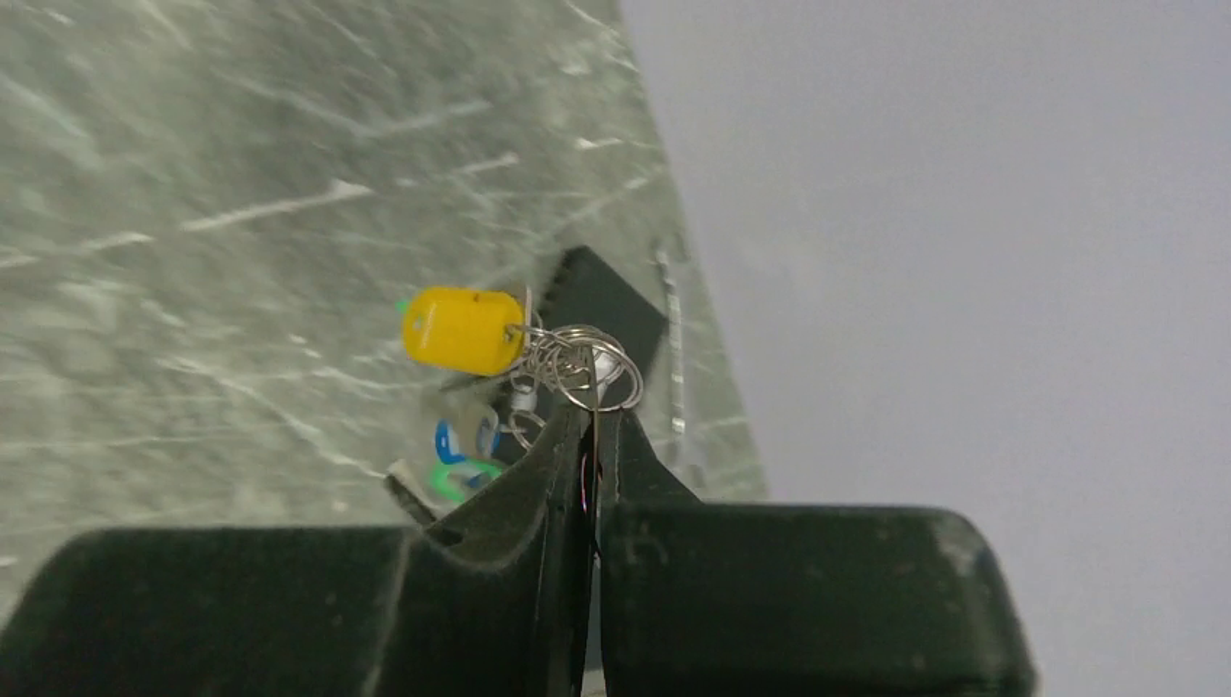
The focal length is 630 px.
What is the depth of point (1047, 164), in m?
0.373
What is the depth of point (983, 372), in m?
0.441
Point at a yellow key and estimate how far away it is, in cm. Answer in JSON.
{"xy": [459, 337], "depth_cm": 16.7}
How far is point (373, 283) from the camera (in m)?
0.368
